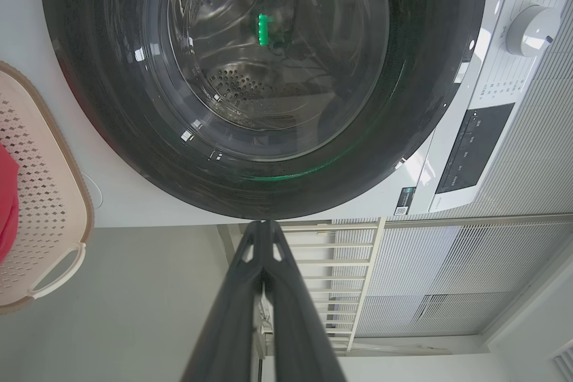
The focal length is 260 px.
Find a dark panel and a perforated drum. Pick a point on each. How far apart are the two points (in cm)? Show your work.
Dark panel: pixel (474, 143), depth ≈ 40.6 cm
Perforated drum: pixel (241, 85), depth ≈ 38.3 cm
Difference in the image plane ≈ 38.2 cm
Depth difference = 40.6 − 38.3 = 2.3 cm
Distance = √(difference in the image plane² + depth difference²) = √(38.2² + 2.3²) = 38.3 cm
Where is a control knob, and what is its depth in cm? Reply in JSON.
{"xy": [530, 29], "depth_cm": 29.5}
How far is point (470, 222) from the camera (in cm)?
156.1
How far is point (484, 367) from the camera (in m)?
2.058
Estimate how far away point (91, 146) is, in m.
0.412
